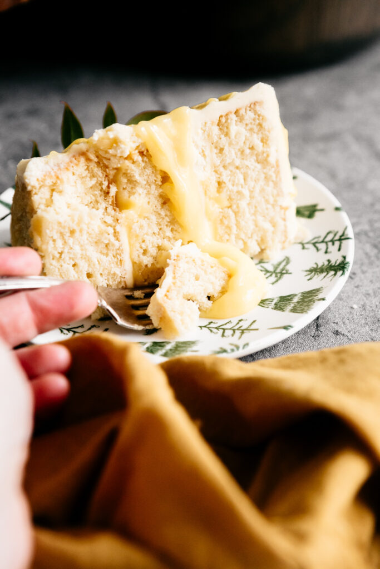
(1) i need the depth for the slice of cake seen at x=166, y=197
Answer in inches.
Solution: ~14.0 inches.
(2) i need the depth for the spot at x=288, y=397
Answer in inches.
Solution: ~9.7 inches.
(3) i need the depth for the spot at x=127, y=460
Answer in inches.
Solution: ~9.3 inches.
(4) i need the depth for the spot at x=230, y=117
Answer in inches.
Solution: ~14.0 inches.
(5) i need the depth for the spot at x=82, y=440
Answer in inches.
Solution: ~9.7 inches.
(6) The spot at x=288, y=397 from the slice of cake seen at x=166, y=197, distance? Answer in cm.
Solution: ~13.4 centimetres.
